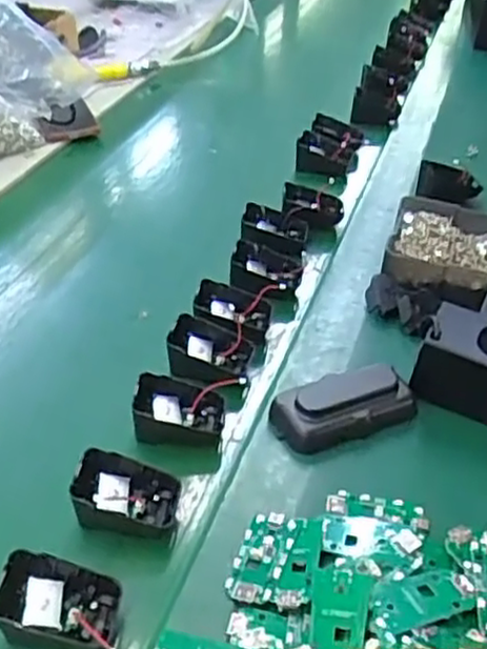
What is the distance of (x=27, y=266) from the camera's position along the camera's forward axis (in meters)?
0.72

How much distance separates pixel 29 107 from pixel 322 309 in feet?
1.64

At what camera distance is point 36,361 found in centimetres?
63.0

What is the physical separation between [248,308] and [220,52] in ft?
3.07

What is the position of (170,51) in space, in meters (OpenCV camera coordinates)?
(-0.133, -0.501, 1.282)

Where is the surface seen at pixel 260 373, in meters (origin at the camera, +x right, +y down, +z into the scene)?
(0.014, 0.041, 0.609)

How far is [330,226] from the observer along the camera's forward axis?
0.77 metres

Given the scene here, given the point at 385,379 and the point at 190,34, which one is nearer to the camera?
the point at 385,379

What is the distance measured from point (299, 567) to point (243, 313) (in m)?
0.24

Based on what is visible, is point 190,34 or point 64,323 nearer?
point 64,323

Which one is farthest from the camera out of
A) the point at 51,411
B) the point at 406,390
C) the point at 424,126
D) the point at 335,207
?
the point at 424,126

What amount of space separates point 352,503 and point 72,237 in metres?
0.46

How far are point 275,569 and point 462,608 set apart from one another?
4.20 inches

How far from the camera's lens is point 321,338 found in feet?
2.04

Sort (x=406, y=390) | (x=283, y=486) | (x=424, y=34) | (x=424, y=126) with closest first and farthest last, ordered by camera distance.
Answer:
(x=283, y=486) → (x=406, y=390) → (x=424, y=126) → (x=424, y=34)

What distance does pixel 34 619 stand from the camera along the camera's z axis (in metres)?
0.41

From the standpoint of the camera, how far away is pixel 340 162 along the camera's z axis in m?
0.88

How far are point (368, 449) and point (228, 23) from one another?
103.3cm

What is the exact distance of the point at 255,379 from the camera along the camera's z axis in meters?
0.61

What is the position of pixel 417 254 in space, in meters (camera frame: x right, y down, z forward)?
(0.164, -0.067, 0.687)

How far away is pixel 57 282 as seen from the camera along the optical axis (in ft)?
2.27

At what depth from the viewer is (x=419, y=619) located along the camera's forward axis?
1.340ft

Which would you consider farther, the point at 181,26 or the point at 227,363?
the point at 181,26
